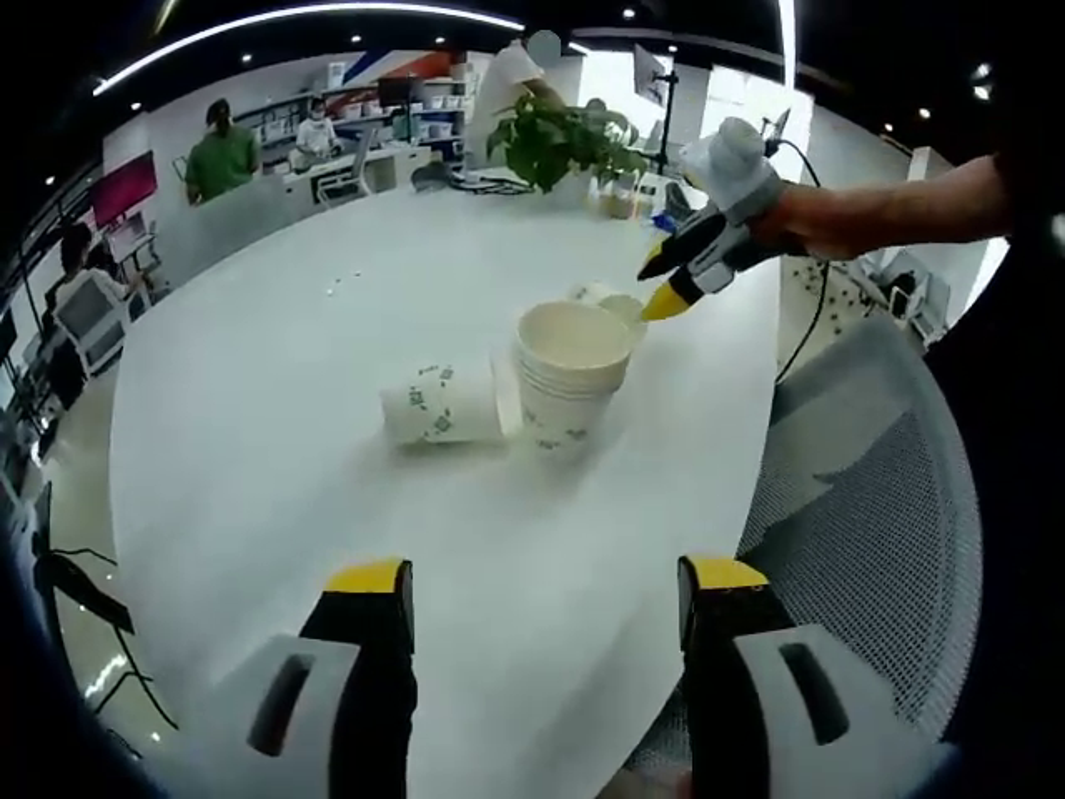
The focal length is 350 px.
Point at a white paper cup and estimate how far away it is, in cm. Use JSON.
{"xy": [445, 406], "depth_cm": 24.0}
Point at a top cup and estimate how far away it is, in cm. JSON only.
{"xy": [574, 345], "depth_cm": 24.2}
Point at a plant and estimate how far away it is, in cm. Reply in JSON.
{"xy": [549, 140], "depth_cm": 62.4}
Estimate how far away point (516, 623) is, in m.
0.184
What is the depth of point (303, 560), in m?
0.189
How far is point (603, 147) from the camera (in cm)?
66.4
